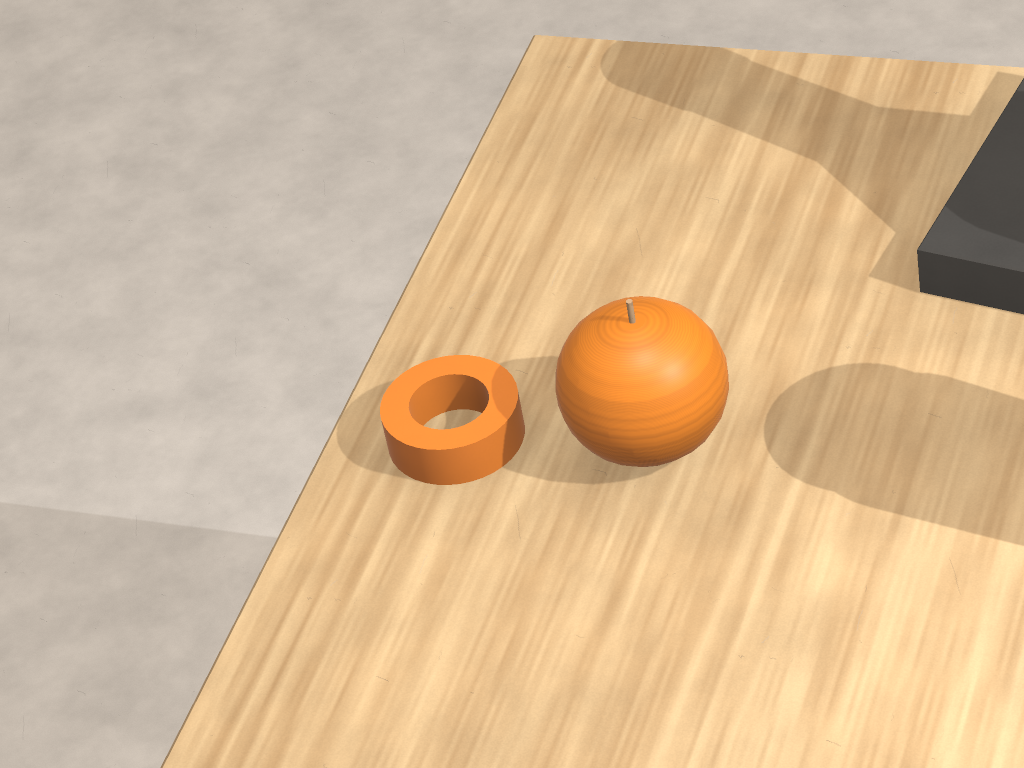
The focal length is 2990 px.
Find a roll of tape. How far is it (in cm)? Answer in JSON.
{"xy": [460, 444], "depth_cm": 115.4}
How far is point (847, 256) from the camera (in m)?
1.23
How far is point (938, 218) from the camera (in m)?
1.21
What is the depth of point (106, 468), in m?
2.48
